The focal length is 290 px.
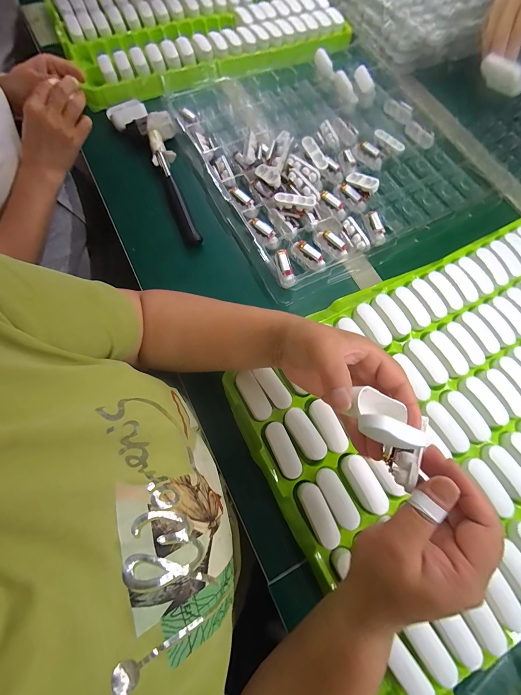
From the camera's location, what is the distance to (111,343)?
282mm

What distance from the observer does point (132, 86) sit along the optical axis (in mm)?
535

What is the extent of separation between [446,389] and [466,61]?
0.678 m

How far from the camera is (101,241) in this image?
0.570 metres

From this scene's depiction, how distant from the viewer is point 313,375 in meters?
0.282

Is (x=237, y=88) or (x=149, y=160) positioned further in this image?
(x=237, y=88)

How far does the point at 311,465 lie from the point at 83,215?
0.594 metres

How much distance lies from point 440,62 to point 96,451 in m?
0.905

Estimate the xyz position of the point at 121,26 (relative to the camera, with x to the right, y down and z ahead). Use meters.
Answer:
(-0.273, -0.630, 0.569)

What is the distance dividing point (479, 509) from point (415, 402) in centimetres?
8.0

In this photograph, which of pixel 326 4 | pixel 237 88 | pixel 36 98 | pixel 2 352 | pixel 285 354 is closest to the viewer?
pixel 2 352

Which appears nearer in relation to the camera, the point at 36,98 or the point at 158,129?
the point at 36,98

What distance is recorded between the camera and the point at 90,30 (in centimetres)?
55.0

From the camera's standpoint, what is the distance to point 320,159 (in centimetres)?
46.9

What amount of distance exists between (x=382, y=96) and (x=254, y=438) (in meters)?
0.675

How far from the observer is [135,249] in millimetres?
456

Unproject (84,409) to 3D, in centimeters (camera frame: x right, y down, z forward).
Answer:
(-12.3, 4.3, 20.2)

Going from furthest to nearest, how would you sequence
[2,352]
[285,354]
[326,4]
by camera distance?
[326,4]
[285,354]
[2,352]

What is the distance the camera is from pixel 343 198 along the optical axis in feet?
1.584

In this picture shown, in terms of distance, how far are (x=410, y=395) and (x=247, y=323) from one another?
0.163 metres

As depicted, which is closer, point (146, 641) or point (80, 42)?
point (146, 641)

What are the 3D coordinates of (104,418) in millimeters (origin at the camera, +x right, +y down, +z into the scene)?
(-112, 51, 208)

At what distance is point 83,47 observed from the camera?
56.3 cm
